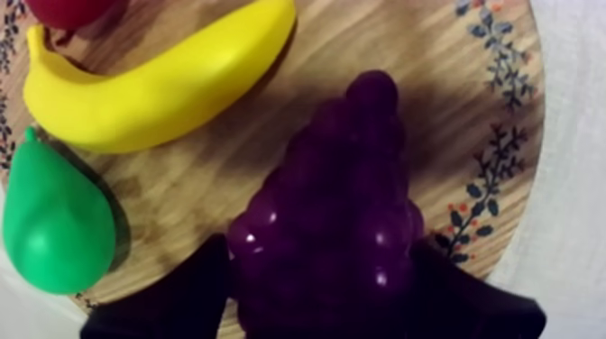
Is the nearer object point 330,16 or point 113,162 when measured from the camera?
point 330,16

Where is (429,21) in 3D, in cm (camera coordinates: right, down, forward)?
(5.1, -6.1, 12.4)

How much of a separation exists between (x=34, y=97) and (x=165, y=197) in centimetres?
8.8

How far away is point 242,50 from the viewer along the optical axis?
114 mm

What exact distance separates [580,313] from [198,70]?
0.807ft

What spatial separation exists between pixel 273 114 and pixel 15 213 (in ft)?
0.443

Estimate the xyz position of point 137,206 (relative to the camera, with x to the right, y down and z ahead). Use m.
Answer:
(-0.090, 0.018, 0.175)

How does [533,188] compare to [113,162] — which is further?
[113,162]

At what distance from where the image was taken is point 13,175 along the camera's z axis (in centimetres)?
13.4

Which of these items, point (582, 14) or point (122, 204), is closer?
point (582, 14)

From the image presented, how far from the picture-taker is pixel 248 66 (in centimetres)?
11.9

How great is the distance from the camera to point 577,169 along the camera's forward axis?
0.439 feet

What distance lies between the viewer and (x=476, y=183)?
0.445 feet

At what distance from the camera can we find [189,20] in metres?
0.144

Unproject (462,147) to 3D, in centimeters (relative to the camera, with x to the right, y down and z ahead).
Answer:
(6.6, -1.0, 13.4)

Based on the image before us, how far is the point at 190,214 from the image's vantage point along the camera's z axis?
0.170 meters

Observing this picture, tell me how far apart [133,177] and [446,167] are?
15.4 centimetres

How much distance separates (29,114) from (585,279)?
0.351 m

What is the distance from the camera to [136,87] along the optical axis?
4.62 inches

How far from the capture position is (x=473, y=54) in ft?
0.403

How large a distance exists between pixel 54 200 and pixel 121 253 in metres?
0.065
